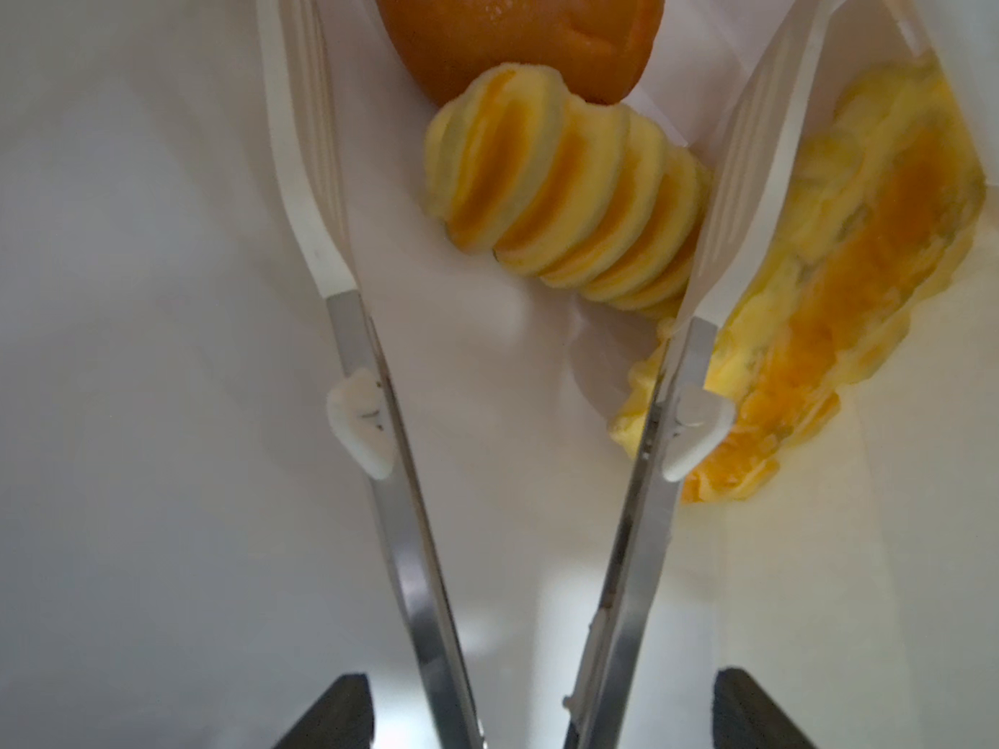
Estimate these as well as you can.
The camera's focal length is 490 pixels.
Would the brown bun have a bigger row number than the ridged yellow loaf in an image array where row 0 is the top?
No.
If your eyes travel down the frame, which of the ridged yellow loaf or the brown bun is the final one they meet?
The ridged yellow loaf.
